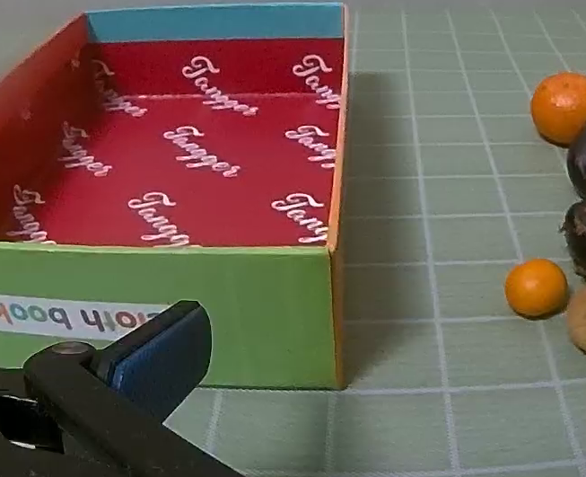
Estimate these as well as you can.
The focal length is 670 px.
Judging by depth only, is the spot at pixel (344, 377) nearer to the viewer than the spot at pixel (94, 468)?
no
Camera-to-spot at pixel (378, 133) range?
Somewhere near 14.1 inches.
Estimate, in the real 3D scene, the distance from the spot at pixel (326, 455) to the spot at pixel (378, 133).
roughly 8.2 inches
How distant is the spot at pixel (250, 331) from the spot at pixel (94, 468)?
approx 5.0 inches
